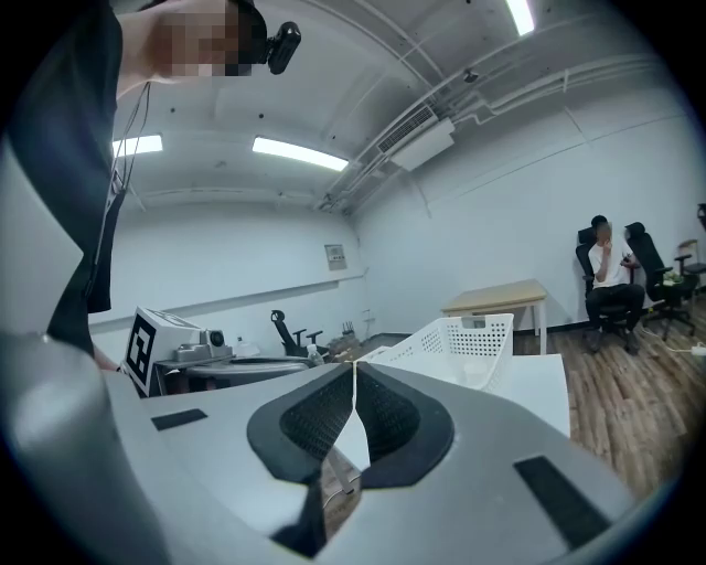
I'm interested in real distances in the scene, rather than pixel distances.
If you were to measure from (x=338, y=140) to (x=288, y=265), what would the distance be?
7.199ft

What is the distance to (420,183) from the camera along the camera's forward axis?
2490 millimetres

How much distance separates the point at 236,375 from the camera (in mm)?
95

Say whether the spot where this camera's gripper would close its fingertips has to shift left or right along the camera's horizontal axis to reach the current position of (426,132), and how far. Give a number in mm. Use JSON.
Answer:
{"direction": "right", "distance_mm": 912}

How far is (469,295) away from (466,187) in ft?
5.12

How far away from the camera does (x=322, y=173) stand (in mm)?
2621

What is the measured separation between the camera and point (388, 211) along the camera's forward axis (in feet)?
10.06

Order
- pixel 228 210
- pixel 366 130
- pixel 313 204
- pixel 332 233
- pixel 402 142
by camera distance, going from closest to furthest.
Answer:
1. pixel 402 142
2. pixel 366 130
3. pixel 228 210
4. pixel 313 204
5. pixel 332 233

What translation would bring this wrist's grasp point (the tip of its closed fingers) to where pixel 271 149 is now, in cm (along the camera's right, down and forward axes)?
(-89.1, -148.0, 131.8)

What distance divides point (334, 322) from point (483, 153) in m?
3.75

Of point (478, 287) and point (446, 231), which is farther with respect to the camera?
point (446, 231)

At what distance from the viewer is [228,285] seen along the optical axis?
2177 millimetres

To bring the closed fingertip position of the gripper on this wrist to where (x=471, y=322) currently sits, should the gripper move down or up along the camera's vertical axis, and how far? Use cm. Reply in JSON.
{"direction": "down", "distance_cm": 8.1}

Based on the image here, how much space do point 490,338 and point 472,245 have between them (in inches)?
87.39

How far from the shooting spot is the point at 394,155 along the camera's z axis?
6.576ft

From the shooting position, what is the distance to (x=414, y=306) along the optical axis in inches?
117.27

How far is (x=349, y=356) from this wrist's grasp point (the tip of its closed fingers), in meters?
3.06

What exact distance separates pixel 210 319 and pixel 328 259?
2.29 m

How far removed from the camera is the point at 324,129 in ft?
6.08

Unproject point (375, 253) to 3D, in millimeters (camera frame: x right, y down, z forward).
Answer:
(437, -591, 3485)

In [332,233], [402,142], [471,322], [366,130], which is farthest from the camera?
[332,233]

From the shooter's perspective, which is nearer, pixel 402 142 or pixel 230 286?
pixel 402 142

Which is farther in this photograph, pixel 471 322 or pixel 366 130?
pixel 366 130

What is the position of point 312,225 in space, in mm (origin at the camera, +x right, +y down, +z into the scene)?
(-849, -1119, 3221)

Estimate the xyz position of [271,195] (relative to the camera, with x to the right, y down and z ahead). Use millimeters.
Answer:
(-1464, -1507, 2590)

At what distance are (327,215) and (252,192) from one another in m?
1.61

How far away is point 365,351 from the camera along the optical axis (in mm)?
3009
